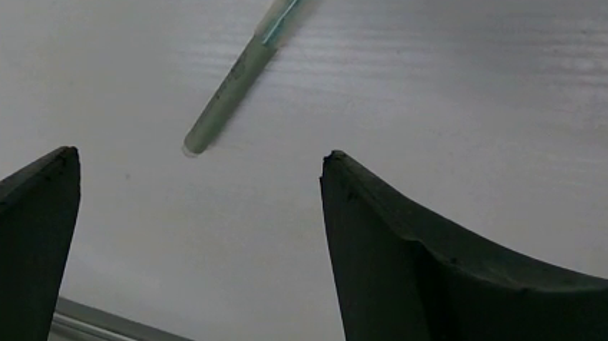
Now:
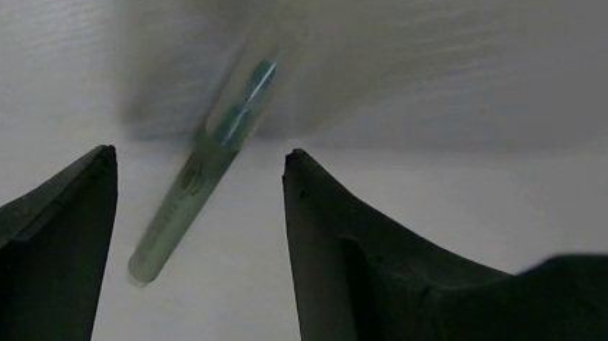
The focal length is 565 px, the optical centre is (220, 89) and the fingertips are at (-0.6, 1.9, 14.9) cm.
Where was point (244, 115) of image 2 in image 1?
[278, 25]
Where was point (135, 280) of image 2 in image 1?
[187, 151]
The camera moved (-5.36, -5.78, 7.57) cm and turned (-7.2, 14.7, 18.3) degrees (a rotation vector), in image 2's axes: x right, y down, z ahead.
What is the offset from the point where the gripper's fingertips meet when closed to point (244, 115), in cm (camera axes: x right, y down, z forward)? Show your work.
In image 1: (278, 25)
Lens distortion: small
Corrected for the turn = (278, 25) rotated by (7.2, -14.7, -18.3) degrees = (98, -41)
Parallax in y = -41 - 115 = -156 px
Pixels from centre = -41 - 89 = -130 px
Depth = (focal length · move down - pixels from centre · move ahead) / parallax = (565 · (-5.78) - (-130) · 7.57) / (-156) = (-3265.7 - (-984.1)) / (-156) = -2281.6 / (-156) = 14.6 cm
Right of the camera = (x - centre x) · depth / focal length = (244 - 220) · 14.6 / 565 = 0.6 cm
Down from the camera = (y - centre y) · depth / focal length = (115 - 89) · 14.6 / 565 = 0.7 cm
From the fingertips = (right, down, depth) - fingertips = (0.6, 0.7, 14.6) - (-0.6, 1.9, 14.9) = (1.2, -1.2, -0.3) cm
Between the fingers? maybe
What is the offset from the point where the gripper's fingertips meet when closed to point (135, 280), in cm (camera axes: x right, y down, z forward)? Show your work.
In image 1: (187, 151)
Lens distortion: small
Corrected for the turn = (187, 151) rotated by (7.2, -14.7, -18.3) degrees = (50, 113)
Parallax in y = 113 - 280 = -167 px
Pixels from centre = 113 - 89 = 24 px
Depth = (focal length · move down - pixels from centre · move ahead) / parallax = (565 · (-5.78) - 24 · 7.57) / (-167) = (-3265.7 - 181.68) / (-167) = -3447.38 / (-167) = 20.6 cm
Right of the camera = (x - centre x) · depth / focal length = (135 - 220) · 20.6 / 565 = -3.1 cm
Down from the camera = (y - centre y) · depth / focal length = (280 - 89) · 20.6 / 565 = 7.0 cm
From the fingertips = (right, down, depth) - fingertips = (-3.1, 7.0, 20.6) - (-0.6, 1.9, 14.9) = (-2.5, 5.1, 5.7) cm
Between the fingers? no
